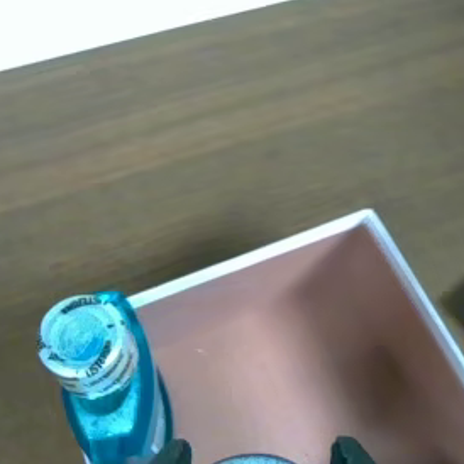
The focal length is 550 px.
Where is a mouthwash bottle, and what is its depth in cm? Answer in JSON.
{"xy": [93, 348], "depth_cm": 19.6}
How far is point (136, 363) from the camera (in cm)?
21.9
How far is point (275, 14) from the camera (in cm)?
53.1
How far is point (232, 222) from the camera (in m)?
0.43
